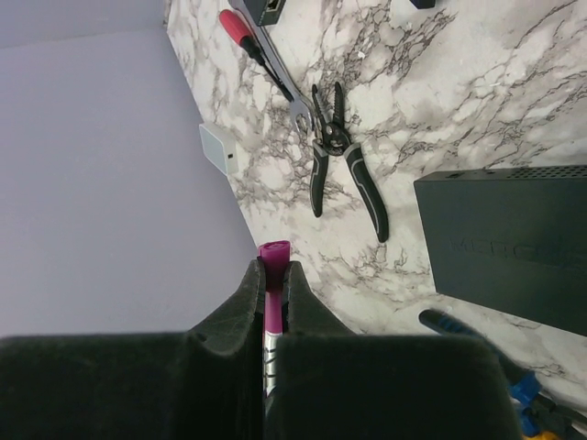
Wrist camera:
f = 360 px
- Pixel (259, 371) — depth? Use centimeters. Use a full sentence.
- Relative to the camera, pixel (259, 371) sits at a depth of 9.6cm.
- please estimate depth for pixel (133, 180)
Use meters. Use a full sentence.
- The camera is separated from pixel (133, 180) by 0.686m.
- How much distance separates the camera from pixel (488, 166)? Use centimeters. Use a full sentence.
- In camera coordinates, pixel (488, 166) has a depth of 25.0cm.
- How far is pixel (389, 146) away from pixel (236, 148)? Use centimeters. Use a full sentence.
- Pixel (389, 146) and pixel (236, 148) are 36.0cm apart.
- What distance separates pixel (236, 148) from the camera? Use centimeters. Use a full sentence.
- The camera sees pixel (236, 148) at a depth of 62.4cm.
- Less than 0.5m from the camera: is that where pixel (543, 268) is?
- Yes
